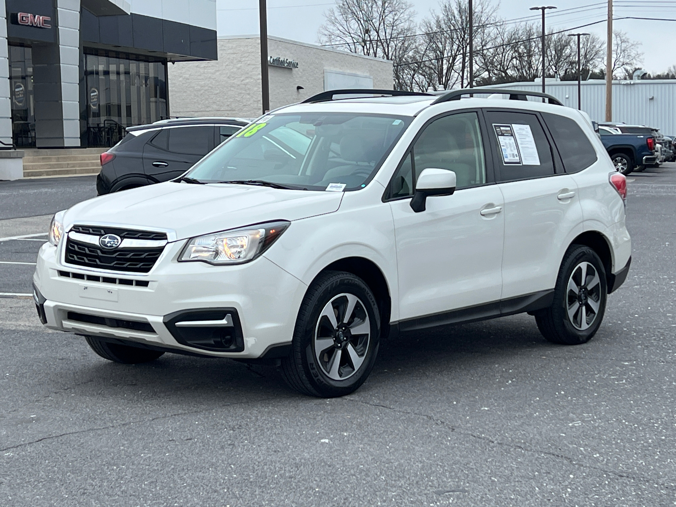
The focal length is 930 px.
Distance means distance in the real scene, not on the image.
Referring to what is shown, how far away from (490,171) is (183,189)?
207 cm

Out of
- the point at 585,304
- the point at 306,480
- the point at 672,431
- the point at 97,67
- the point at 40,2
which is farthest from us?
the point at 97,67

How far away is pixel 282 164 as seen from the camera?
5.99 m

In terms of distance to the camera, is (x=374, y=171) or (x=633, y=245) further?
(x=633, y=245)

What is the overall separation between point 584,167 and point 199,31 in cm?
4374

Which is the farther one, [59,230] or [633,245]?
[633,245]

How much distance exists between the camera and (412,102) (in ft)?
20.4

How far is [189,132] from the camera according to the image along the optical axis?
562 inches

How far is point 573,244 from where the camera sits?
6891 mm

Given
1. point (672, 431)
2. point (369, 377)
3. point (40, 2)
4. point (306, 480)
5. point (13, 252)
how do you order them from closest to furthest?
1. point (306, 480)
2. point (672, 431)
3. point (369, 377)
4. point (13, 252)
5. point (40, 2)

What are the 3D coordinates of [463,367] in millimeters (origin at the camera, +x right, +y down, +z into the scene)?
(832, 756, 6172)

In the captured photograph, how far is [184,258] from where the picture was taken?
4.84 meters

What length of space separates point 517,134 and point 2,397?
3.86 m

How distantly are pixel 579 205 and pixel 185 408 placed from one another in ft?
11.0

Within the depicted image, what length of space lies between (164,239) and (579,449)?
2.35 metres

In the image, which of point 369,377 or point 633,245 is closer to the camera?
point 369,377

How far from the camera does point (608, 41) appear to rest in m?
46.3

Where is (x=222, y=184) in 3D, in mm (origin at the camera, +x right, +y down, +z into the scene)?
(-730, -438, 5895)

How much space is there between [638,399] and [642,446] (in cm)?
89

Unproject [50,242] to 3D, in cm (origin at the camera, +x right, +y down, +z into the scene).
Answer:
(-173, -7, 557)

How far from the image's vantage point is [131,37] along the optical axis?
44.4 metres

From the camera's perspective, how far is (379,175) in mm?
5598

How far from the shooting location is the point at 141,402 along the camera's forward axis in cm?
524
